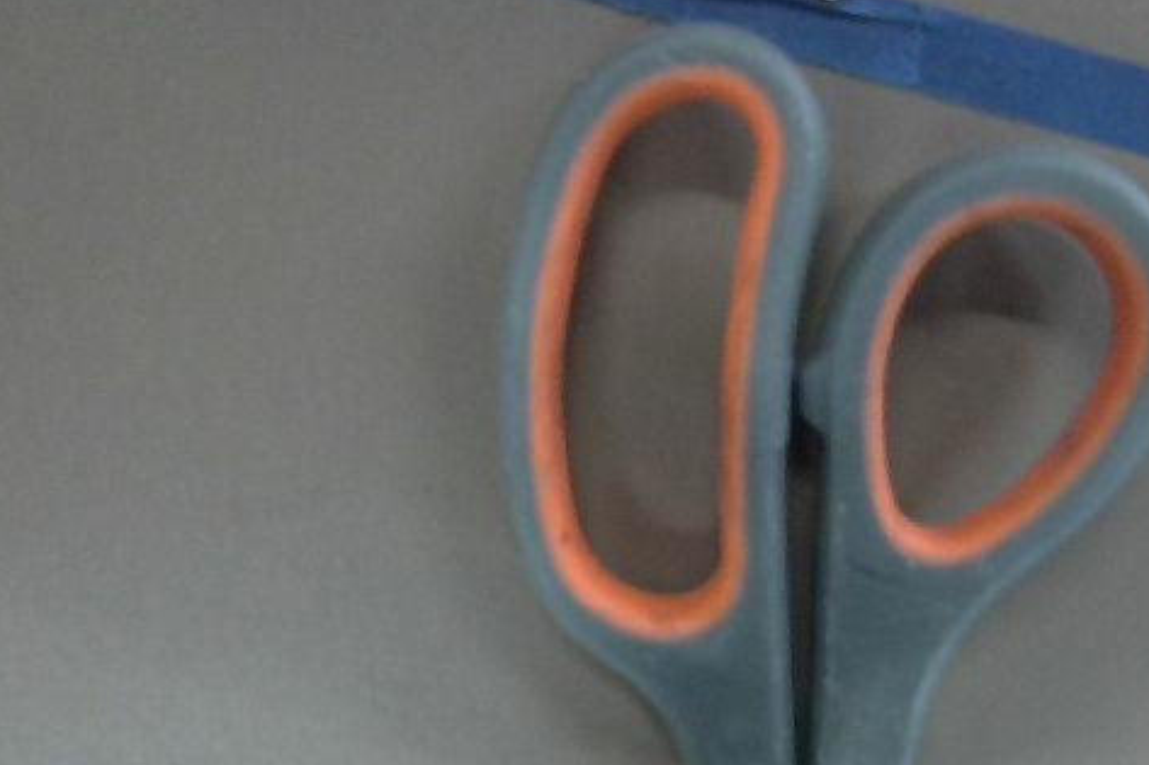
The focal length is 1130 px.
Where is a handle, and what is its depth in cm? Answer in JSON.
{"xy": [705, 649], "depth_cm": 13.5}
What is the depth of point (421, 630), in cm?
14.2
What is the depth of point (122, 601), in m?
0.139
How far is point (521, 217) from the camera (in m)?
0.132
